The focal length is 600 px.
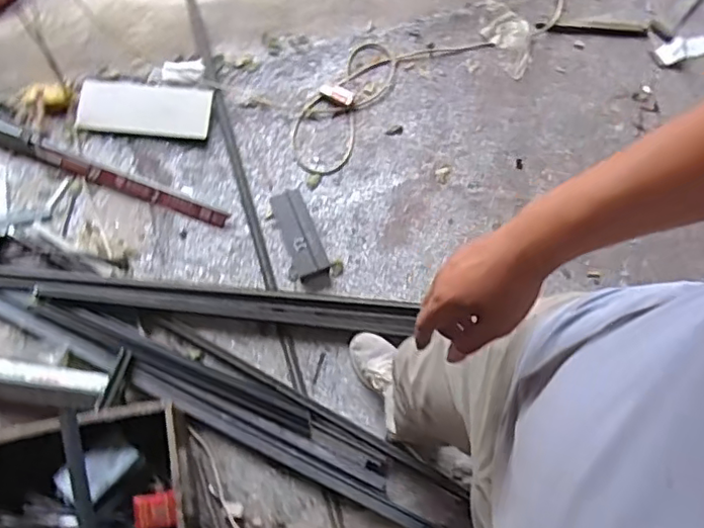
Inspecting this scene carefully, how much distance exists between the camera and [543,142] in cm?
167.8

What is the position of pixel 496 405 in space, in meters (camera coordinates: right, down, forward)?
(0.143, 0.140, 0.604)

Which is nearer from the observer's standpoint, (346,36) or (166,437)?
(166,437)

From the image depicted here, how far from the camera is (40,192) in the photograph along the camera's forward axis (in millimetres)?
1449

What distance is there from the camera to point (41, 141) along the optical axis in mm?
1452

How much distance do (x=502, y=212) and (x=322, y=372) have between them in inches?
24.50

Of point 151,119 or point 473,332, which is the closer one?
point 473,332

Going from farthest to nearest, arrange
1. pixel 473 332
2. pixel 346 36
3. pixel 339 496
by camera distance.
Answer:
pixel 346 36
pixel 339 496
pixel 473 332

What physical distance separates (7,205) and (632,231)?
143.9 cm

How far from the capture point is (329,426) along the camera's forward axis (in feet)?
4.352

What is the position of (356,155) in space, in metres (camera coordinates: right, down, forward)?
(0.011, -0.287, 1.586)

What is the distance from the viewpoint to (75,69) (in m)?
1.539

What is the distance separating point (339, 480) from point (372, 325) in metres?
0.352

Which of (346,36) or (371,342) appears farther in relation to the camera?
(346,36)

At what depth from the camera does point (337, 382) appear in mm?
1378

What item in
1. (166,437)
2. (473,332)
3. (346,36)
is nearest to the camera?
(473,332)

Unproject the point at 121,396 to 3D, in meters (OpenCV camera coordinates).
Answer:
(-0.499, 0.286, 1.274)

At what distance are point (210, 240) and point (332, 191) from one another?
0.333 metres

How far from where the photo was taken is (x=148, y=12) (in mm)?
1620

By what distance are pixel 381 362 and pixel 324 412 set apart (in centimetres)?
17.0

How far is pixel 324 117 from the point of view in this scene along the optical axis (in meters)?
1.598

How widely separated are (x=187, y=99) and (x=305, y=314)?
635mm

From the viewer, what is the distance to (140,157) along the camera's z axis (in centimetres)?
151.0
